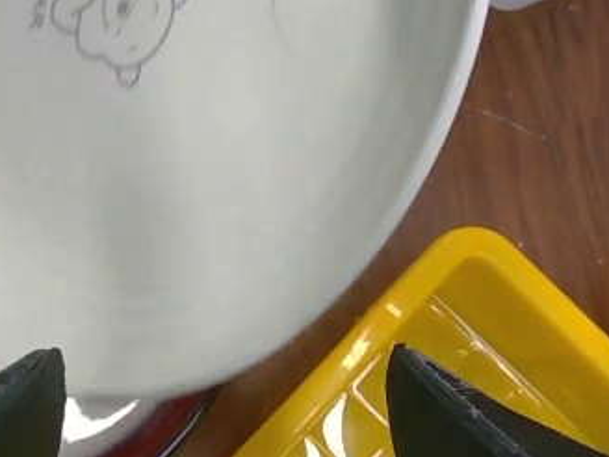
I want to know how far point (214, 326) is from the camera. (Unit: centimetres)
16.0 cm
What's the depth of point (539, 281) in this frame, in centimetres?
27.1 cm
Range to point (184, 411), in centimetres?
26.7 cm
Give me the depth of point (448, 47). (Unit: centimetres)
12.9 cm
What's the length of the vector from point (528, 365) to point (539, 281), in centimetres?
5.6 cm
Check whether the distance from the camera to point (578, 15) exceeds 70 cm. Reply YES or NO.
NO
